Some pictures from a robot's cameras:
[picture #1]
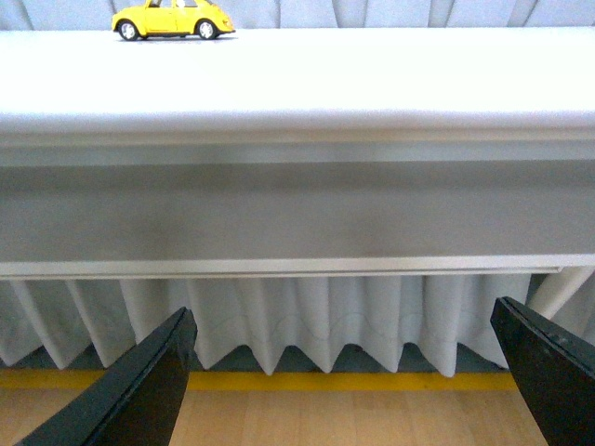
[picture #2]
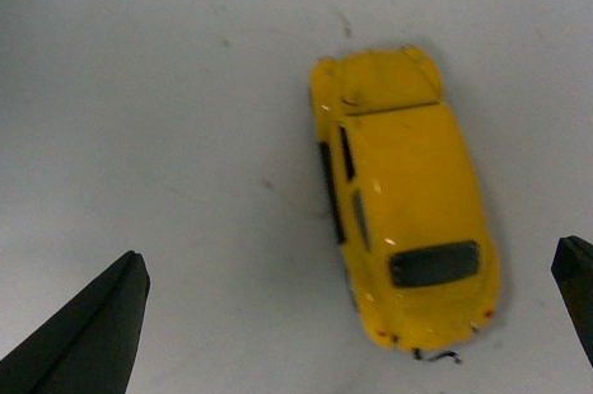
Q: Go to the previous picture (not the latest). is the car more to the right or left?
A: left
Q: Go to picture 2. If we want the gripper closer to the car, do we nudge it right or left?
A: right
